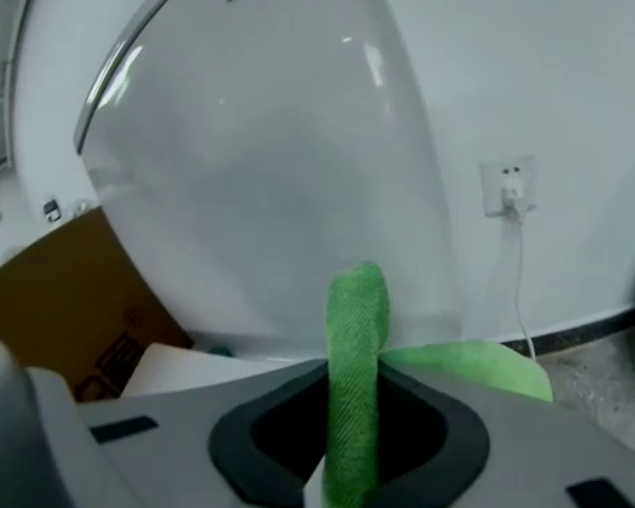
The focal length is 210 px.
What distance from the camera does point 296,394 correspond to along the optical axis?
7.0 cm

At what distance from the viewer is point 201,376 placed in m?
0.17

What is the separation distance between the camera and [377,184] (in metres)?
0.10

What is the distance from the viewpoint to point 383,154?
96 mm

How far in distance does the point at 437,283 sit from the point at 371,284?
53 millimetres

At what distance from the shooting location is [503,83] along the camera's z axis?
0.17 meters

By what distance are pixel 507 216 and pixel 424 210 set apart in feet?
0.85

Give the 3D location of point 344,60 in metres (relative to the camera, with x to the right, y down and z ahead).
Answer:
(0.009, -0.089, 0.079)

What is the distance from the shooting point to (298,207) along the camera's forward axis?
12.7cm

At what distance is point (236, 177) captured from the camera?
0.13 m

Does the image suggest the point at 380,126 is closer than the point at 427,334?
Yes

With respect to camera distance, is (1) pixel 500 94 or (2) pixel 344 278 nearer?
(2) pixel 344 278

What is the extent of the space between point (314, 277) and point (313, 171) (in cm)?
7.2

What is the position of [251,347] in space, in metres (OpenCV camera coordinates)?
(-0.076, 0.104, 0.232)

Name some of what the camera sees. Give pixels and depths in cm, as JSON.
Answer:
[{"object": "green cloth", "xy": [354, 383], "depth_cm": 8.2}]

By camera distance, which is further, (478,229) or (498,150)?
(478,229)

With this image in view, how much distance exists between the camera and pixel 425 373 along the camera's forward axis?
76 mm

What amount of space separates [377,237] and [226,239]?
112 millimetres
